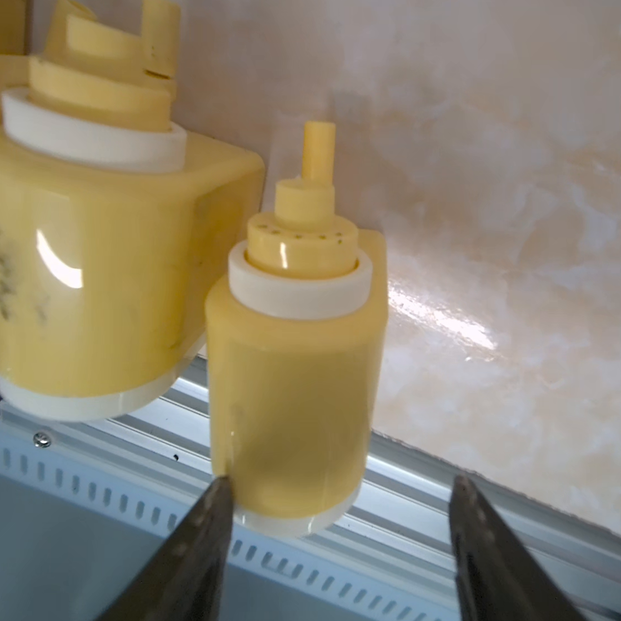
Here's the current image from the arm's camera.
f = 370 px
The correct sideways move for the gripper to avoid the rail at pixel x=401, y=494 is to the left.
Left/right direction to push the rail at pixel x=401, y=494 to the yellow sharpener at pixel x=293, y=375: left.
depth from camera, the rail at pixel x=401, y=494 vs the yellow sharpener at pixel x=293, y=375: farther
In image terms, the vertical direction the yellow sharpener at pixel x=293, y=375 must move to reach the rail at pixel x=401, y=494 is down.
